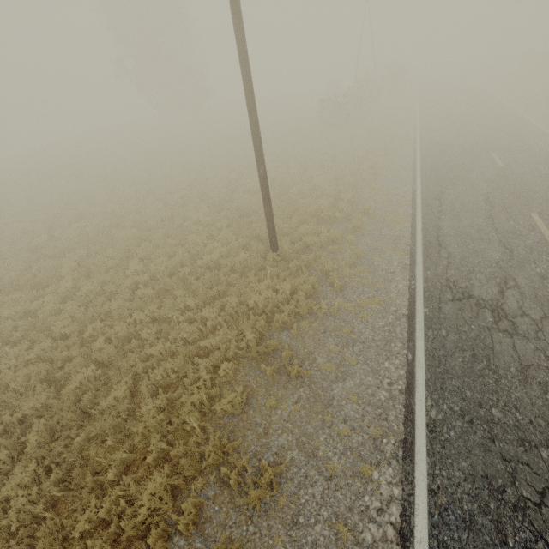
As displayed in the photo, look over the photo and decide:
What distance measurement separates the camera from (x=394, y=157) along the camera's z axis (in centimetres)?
1709

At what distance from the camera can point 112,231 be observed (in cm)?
1272

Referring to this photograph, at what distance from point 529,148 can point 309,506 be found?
65.4ft

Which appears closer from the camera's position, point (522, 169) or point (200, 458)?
point (200, 458)

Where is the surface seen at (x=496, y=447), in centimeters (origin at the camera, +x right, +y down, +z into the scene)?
(365, 285, 452)

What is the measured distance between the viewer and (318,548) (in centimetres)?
401

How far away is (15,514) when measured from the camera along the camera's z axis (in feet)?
15.0

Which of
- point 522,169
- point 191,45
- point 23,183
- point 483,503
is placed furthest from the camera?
point 191,45

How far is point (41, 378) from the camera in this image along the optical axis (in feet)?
22.9

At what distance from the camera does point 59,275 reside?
10.9 metres

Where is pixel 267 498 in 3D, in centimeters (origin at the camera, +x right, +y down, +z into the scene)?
(-12, 371, 454)

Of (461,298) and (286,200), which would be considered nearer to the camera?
(461,298)

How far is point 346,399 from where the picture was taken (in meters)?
5.66

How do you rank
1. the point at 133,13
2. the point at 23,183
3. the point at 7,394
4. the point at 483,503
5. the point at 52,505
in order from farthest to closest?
the point at 133,13, the point at 23,183, the point at 7,394, the point at 52,505, the point at 483,503

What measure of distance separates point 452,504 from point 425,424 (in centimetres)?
115

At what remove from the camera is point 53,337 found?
8250 mm

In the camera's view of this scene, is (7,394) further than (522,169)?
No

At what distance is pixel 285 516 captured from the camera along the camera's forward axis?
4.34m

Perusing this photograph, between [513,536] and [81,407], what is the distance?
7.98m

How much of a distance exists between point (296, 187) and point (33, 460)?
43.9 feet

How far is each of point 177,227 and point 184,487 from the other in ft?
31.7
